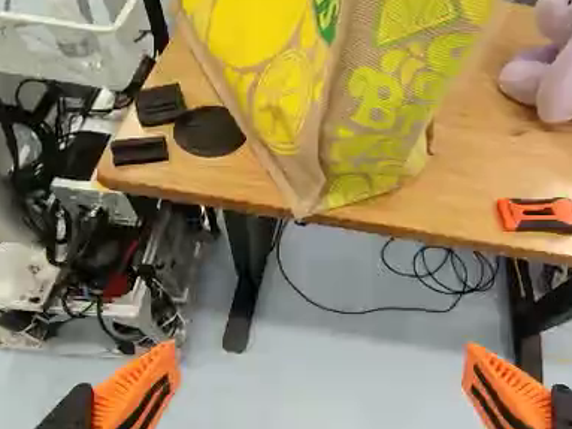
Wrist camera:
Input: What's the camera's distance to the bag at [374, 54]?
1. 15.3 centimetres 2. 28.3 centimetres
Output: 2
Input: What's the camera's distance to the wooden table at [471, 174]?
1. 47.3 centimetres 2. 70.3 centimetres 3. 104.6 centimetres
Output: 1
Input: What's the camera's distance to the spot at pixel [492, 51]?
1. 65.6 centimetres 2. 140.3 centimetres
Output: 1
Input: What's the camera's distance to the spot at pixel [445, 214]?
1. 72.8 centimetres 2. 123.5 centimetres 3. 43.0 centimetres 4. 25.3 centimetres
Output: 3
